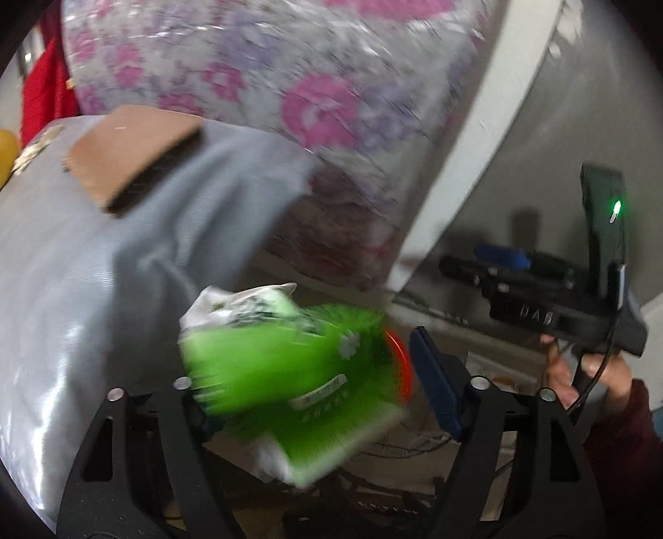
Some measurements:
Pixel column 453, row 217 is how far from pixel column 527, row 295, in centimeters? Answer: About 34.0cm, straight-line.
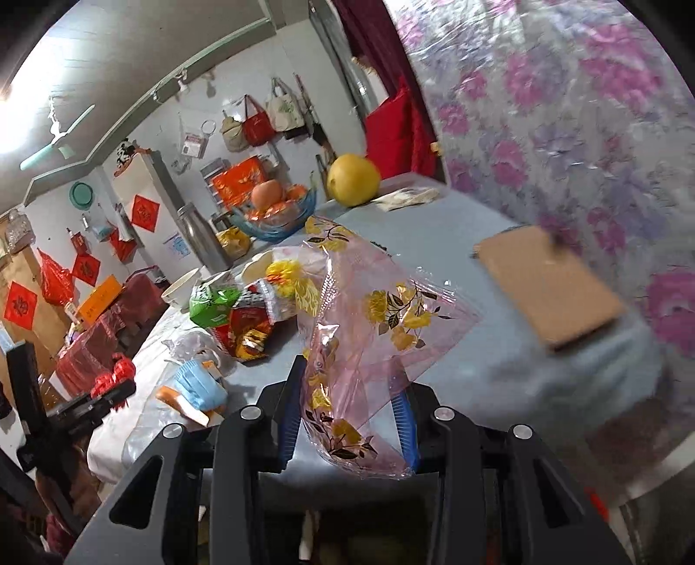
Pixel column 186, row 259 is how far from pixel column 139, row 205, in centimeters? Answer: About 79.7cm, straight-line.
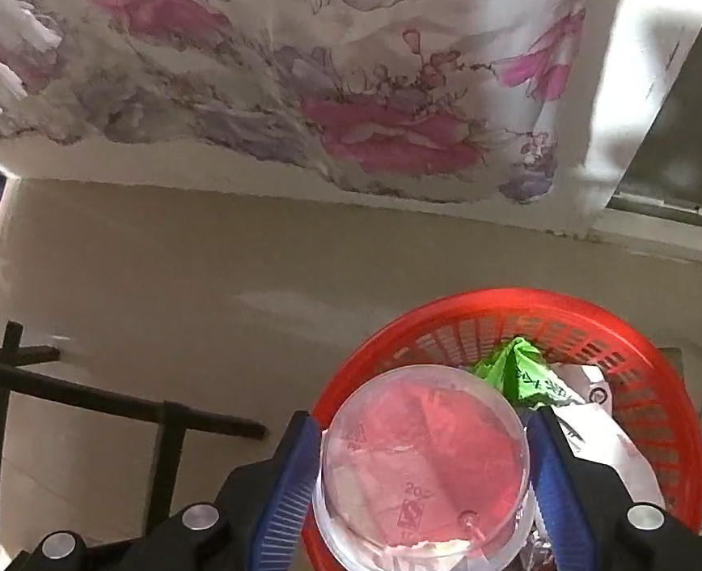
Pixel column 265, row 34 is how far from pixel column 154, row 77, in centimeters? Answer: About 14.6cm, straight-line.
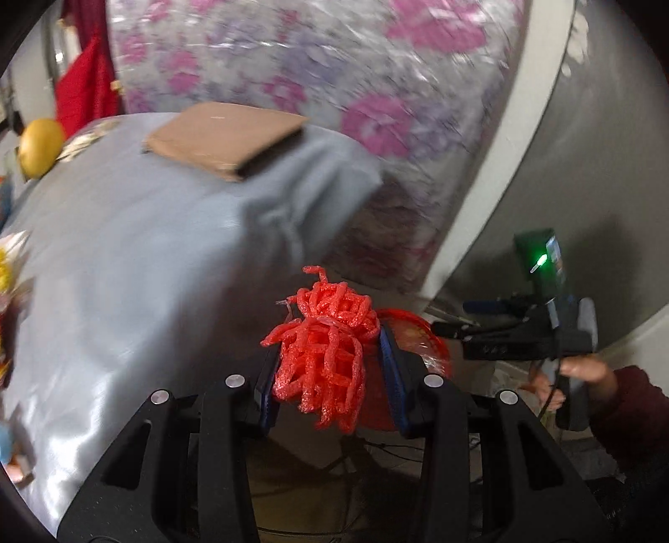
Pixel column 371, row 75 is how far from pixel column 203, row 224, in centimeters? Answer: About 26.7cm, straight-line.
